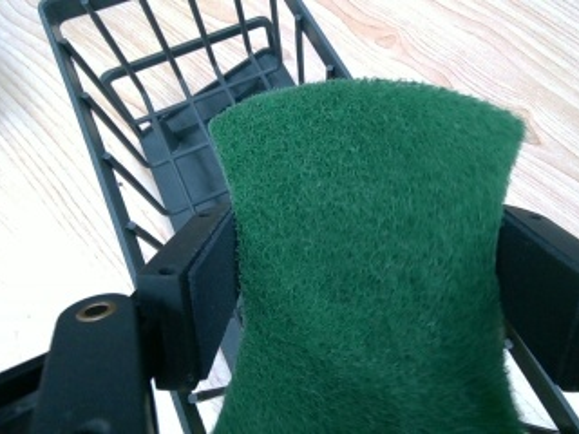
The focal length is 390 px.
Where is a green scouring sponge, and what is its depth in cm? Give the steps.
Location: (368, 161)
Edges: (239, 255), (494, 255)
Size in the image = 494 - 239 = 255 px
Physical size ~ 5.6 cm
Distance = focal length * physical size / size in the image = 390 * 5.6 / 255 = 8.6 cm
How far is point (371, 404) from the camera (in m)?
0.077
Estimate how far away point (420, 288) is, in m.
0.080
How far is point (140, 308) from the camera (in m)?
0.067
